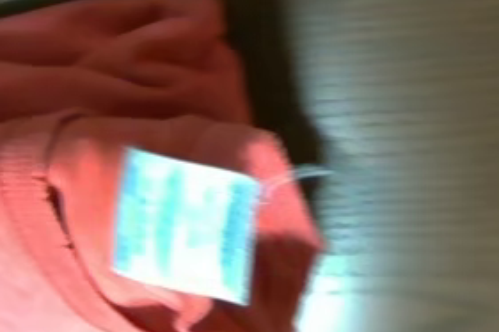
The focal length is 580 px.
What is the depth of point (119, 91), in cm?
17.4
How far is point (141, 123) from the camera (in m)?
0.151
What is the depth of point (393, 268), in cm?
22.7
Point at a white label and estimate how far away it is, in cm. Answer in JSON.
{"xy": [185, 203], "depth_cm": 14.1}
